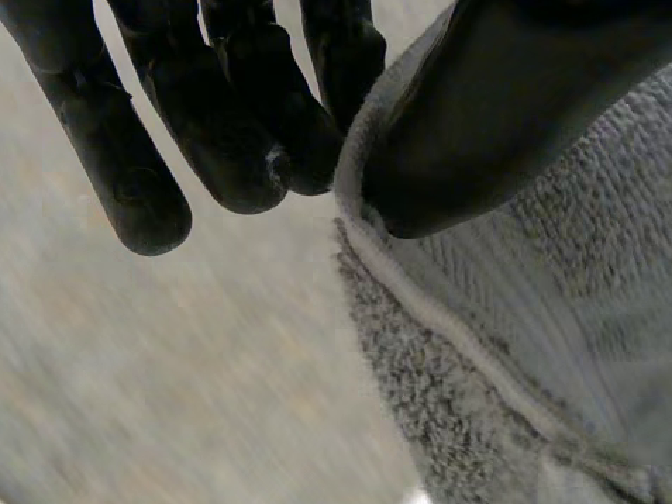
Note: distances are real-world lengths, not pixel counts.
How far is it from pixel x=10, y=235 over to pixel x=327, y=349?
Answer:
Approximately 346 mm.
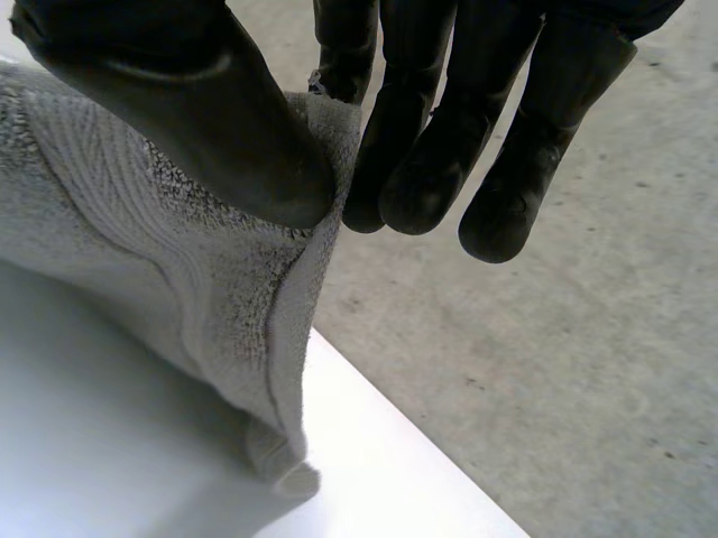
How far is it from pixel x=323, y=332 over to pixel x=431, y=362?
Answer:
Approximately 173 mm.
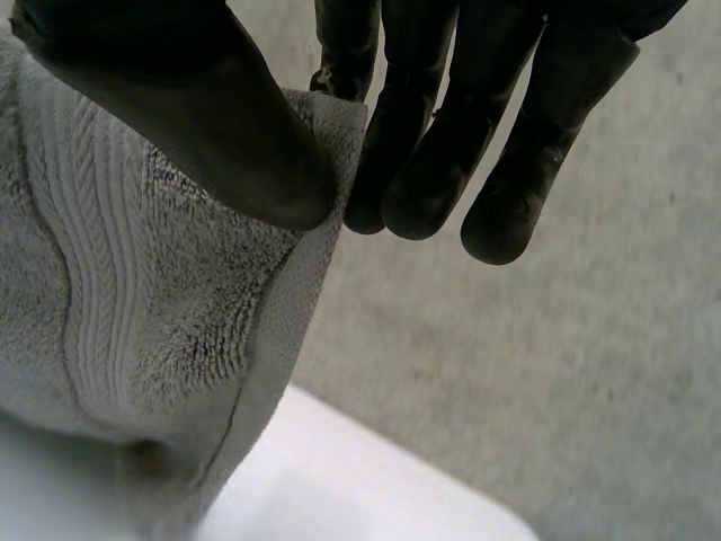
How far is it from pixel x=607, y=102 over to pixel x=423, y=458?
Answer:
Approximately 535 mm.
